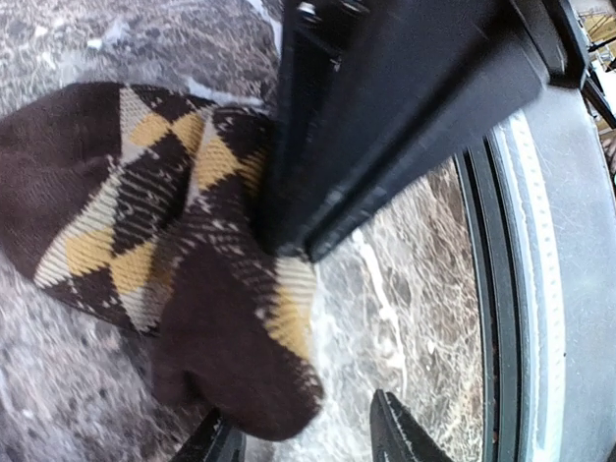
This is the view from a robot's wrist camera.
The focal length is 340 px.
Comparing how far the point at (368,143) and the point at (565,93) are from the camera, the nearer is the point at (368,143).
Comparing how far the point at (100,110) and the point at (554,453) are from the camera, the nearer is the point at (100,110).
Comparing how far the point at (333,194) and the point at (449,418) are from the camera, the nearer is the point at (333,194).
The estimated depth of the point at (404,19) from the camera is 1.9 in.
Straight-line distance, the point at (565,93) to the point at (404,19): 19.3 in.
